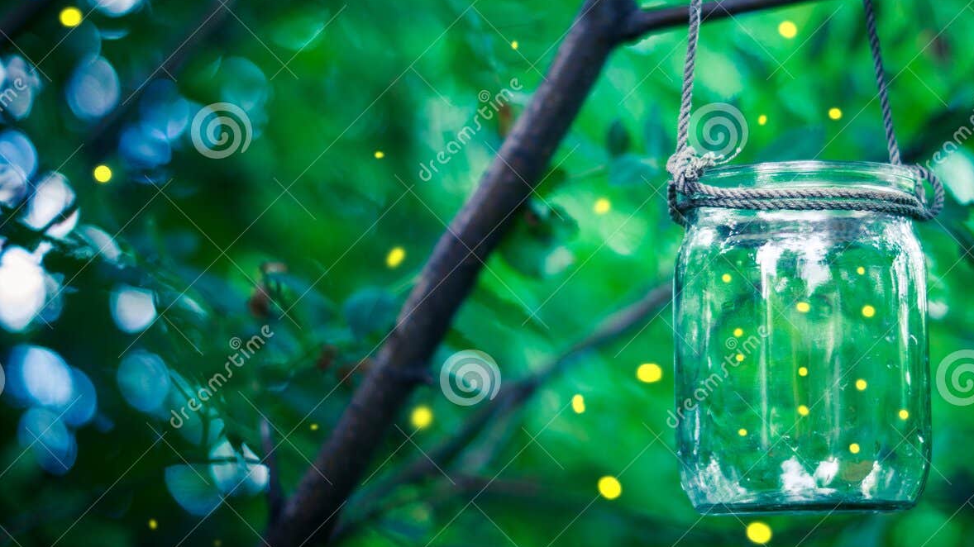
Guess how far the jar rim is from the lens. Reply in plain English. Somewhere near 53.3 centimetres.
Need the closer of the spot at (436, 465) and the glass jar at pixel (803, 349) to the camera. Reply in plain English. That's the glass jar at pixel (803, 349).
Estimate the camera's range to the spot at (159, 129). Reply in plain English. The camera is 78.3 centimetres from the spot at (159, 129).
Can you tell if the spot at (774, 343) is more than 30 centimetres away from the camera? yes
